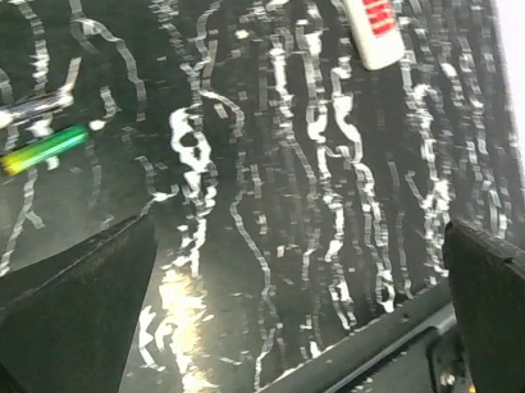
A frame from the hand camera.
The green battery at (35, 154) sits 6.8in from the gripper's fingertips.
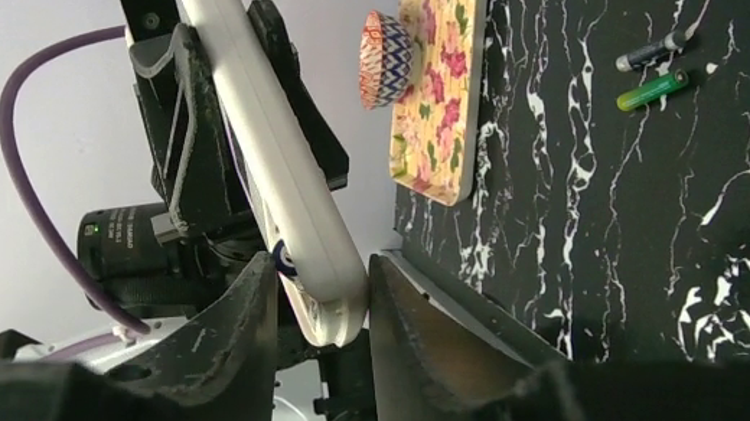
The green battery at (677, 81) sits 9.7in from the gripper's fingertips.
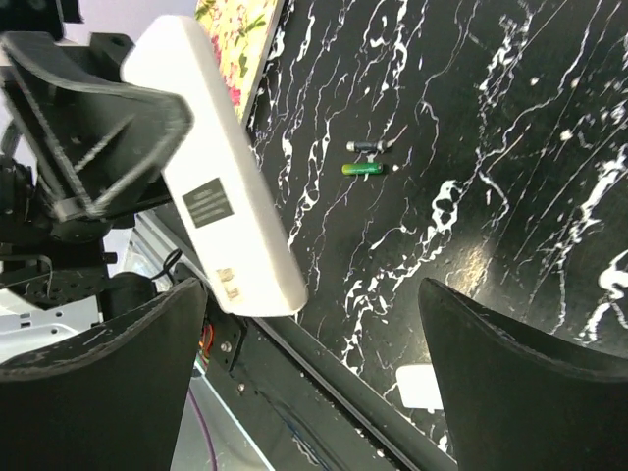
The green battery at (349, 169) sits 9.9in from the gripper's fingertips.
